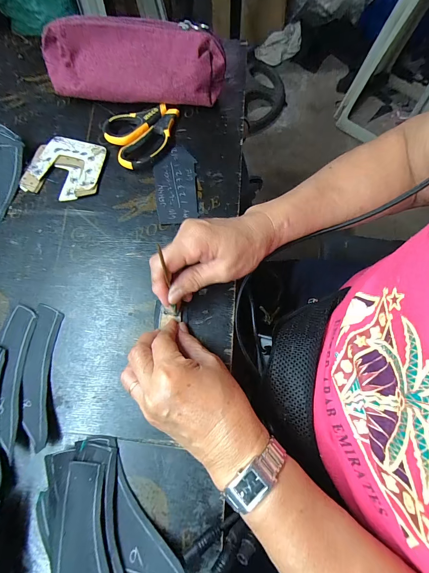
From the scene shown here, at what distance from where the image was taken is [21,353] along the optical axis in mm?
291

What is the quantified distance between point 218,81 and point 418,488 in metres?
0.441

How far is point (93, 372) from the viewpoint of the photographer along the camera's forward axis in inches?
11.37

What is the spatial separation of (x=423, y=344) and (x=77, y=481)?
29.0cm

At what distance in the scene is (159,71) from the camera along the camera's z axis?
1.165 feet

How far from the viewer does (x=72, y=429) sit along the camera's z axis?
27.3 centimetres

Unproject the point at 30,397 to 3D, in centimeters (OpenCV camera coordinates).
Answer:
(-18.0, 10.9, 27.8)

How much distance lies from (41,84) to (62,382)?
423mm

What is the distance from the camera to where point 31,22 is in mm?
1260

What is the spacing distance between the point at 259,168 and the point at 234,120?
0.896m

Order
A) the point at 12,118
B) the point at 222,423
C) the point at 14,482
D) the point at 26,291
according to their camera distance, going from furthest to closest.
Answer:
the point at 12,118, the point at 26,291, the point at 14,482, the point at 222,423

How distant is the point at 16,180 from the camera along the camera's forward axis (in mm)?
357

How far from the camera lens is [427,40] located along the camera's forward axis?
1.206 m

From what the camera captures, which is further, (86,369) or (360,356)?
(86,369)

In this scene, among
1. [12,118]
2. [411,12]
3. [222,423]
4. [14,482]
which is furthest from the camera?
[411,12]

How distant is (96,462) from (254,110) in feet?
4.780

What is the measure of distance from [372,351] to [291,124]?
4.470 ft

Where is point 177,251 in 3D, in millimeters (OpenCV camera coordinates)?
(-32, -30, 241)

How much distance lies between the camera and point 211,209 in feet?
1.121

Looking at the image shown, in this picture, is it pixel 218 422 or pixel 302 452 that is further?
pixel 302 452

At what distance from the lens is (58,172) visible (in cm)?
36.8

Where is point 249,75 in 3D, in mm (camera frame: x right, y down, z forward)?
(165, -986, 1325)

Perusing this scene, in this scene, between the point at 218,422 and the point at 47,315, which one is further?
the point at 47,315
